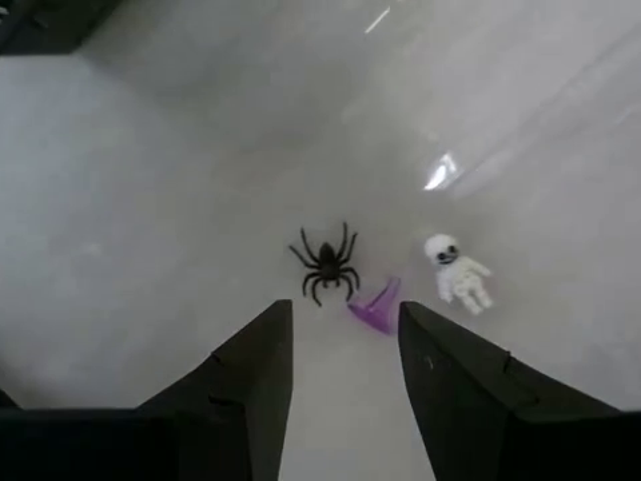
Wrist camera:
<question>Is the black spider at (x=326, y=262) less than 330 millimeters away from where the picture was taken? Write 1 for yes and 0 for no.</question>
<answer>1</answer>
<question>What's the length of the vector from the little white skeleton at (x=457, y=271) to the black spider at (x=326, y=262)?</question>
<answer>52 millimeters</answer>
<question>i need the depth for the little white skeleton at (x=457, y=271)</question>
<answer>170 millimeters</answer>
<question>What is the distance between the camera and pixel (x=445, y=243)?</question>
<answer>166 millimeters</answer>
